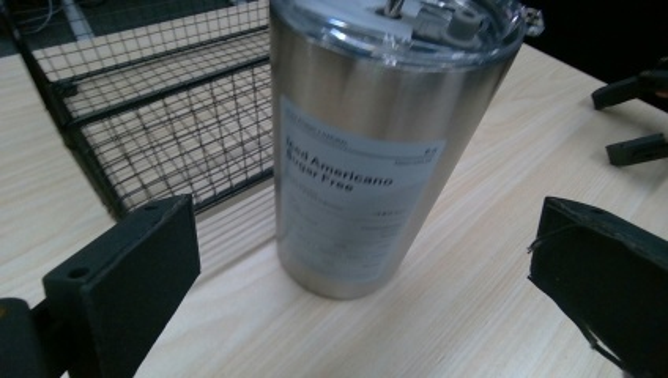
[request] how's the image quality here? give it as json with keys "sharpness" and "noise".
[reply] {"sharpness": "a bit soft", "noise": "some grain"}
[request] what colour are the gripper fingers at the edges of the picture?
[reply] black
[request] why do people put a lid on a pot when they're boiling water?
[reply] it traps the heat so the water boils faster.
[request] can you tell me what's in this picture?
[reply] a metal tumbler with a clear lid and a printed label stands on a light wood-look surface, with a black wire mesh rack behind it and dark gripper fingers on either side.
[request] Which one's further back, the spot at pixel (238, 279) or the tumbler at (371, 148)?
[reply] the spot at pixel (238, 279)
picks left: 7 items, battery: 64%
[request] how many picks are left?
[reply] 7 items
